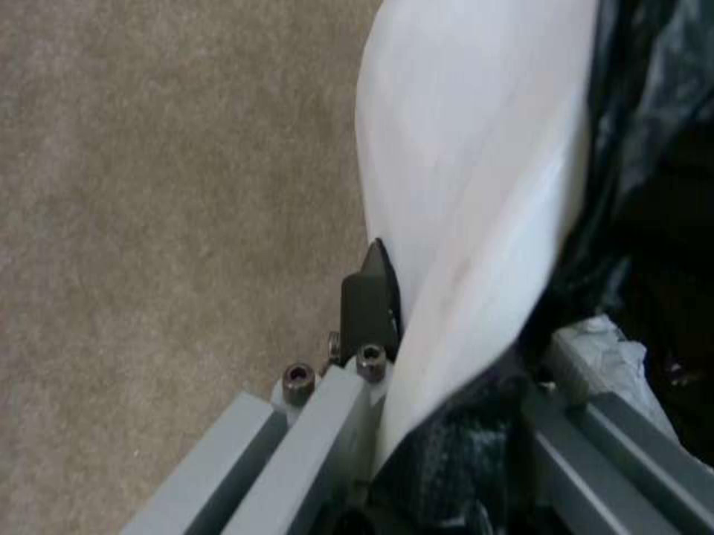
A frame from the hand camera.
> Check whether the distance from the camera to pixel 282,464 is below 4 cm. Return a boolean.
false
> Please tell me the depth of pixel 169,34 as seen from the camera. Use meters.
0.341 m, roughly.
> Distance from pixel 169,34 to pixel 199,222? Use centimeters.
Looks like 13.5 cm.
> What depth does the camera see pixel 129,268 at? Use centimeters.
Depth: 32.4 cm.
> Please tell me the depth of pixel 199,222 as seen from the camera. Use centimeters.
34.6 cm or so.
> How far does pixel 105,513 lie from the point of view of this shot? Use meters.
That's 0.311 m.
